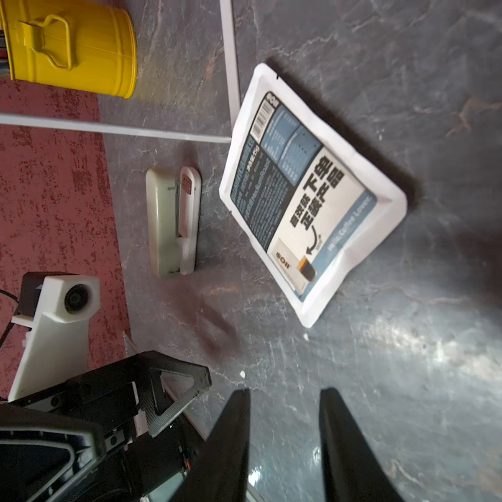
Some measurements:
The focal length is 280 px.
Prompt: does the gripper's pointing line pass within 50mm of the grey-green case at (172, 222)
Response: no

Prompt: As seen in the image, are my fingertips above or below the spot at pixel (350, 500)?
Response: above

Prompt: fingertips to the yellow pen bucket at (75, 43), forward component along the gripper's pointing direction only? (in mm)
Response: roughly 285mm

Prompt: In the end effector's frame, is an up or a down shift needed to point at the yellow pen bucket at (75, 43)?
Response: up

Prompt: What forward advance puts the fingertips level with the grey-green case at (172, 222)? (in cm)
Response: roughly 17.6cm

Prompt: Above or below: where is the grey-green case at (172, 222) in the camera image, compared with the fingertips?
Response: above

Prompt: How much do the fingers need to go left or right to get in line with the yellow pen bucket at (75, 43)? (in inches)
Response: left 8.5in

